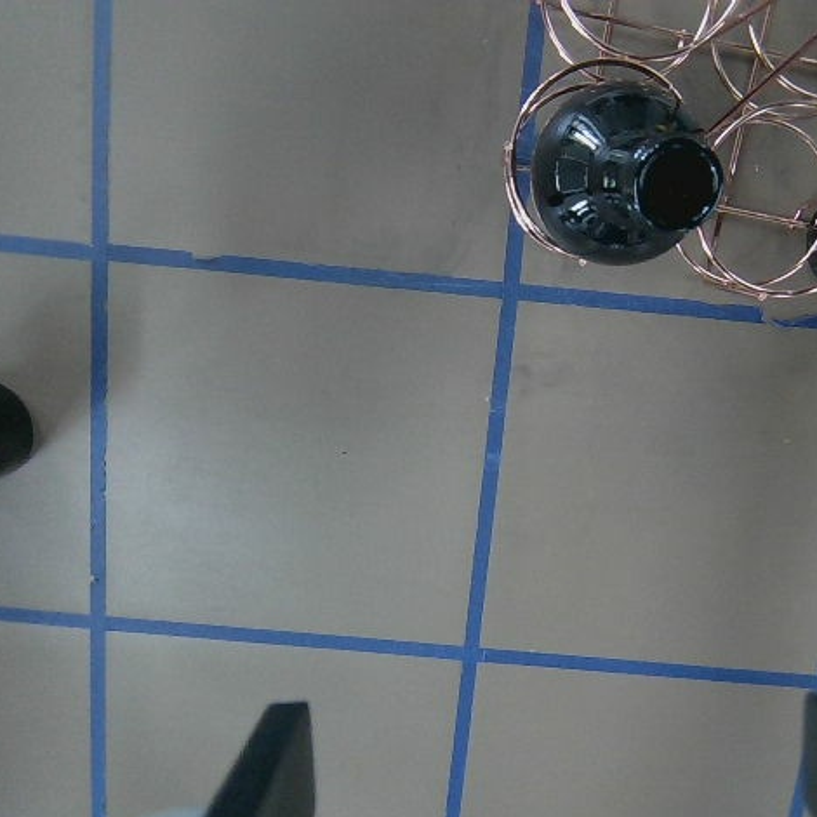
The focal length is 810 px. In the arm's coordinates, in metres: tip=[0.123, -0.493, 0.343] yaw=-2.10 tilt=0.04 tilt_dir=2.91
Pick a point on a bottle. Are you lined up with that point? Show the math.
Bottle: pixel (624, 174)
Going straight down, the gripper lands at: (505, 427)
Offset right in the picture ≈ 0.032 m
Offset up in the picture ≈ 0.116 m
Picture right, in the arm's axes = (cos(yaw), sin(yaw)) = (cos(-2.10), sin(-2.10)) = (-0.505, -0.863)
Picture up, in the arm's axes = (-sin(yaw), cos(yaw)) = (0.863, -0.505)
Move = offset right · picture right + offset up · picture up = 0.032 · (-0.505, -0.863) + 0.116 · (0.863, -0.505) = (0.084, -0.086) m
Goal = tip + move = (0.123, -0.493) + (0.084, -0.086) = (0.207, -0.579) m
Distance to move = √(0.084² + (-0.086)²) = 0.120 m
Lined up (within 0.02 m)? 0.120 ≥ 0.02, so no
